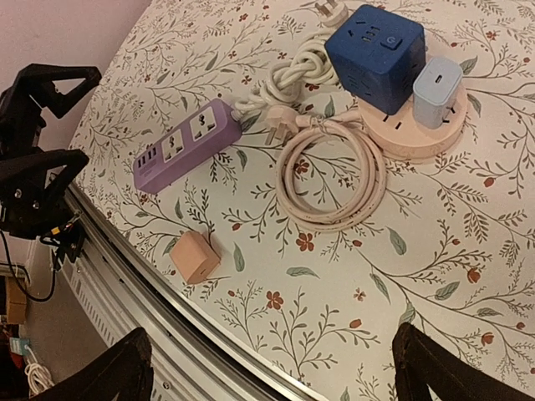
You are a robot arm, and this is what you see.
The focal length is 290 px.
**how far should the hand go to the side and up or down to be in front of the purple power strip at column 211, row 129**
0.063 meters to the left, 0.029 meters up

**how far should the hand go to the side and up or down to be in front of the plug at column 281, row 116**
0.012 meters to the right, 0.049 meters up

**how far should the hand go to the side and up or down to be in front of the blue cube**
0.075 meters to the right, 0.108 meters up

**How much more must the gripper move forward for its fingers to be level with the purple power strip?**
0.247 meters

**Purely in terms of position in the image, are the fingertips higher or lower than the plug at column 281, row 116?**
lower

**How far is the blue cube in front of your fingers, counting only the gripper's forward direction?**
0.137 meters

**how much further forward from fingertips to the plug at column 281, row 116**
0.204 meters

